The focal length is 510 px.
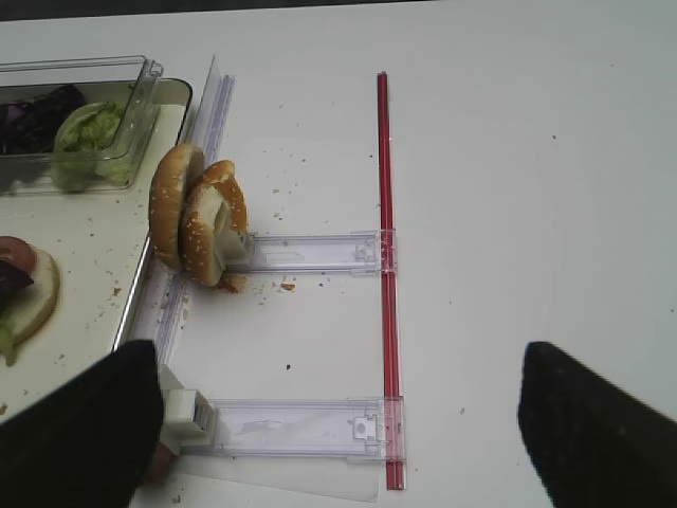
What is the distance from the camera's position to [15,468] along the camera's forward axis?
7.0cm

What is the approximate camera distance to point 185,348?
1.181 feet

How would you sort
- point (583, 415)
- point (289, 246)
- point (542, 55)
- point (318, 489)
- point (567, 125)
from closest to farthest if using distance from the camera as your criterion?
1. point (583, 415)
2. point (318, 489)
3. point (289, 246)
4. point (567, 125)
5. point (542, 55)

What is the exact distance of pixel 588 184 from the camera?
0.42 metres

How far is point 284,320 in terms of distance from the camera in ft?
1.21

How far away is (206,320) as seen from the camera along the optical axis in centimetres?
37.1

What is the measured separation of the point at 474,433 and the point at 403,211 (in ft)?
0.58

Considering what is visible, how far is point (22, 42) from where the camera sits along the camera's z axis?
0.60m

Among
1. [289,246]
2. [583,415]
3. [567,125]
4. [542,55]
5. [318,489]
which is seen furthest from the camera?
[542,55]

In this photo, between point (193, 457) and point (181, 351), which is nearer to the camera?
point (193, 457)

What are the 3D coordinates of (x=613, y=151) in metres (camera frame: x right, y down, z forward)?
(0.229, -0.073, 0.439)

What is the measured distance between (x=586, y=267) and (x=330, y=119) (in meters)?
0.26

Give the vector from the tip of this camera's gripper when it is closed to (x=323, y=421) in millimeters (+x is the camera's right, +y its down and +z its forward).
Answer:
(-11, 82, 205)

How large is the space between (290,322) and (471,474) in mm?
150

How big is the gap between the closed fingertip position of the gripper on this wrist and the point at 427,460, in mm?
216

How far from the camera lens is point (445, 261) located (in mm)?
385

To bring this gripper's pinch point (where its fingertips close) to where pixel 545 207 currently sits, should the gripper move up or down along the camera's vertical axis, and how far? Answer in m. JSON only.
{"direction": "up", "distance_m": 0.057}

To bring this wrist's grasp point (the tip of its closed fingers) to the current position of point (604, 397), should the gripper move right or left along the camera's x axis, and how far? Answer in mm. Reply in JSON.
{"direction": "right", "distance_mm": 46}

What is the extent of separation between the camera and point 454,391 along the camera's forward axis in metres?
0.33

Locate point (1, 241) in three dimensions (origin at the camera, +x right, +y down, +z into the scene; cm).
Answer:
(-25.1, 0.3, 38.5)

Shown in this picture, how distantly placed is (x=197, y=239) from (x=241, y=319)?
7.6cm

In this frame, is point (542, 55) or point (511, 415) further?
point (542, 55)

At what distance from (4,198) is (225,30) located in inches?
11.63

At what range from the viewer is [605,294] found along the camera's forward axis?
36.0 cm

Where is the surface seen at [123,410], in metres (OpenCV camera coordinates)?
(-0.042, 0.033, 0.100)

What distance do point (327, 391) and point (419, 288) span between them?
0.10 meters
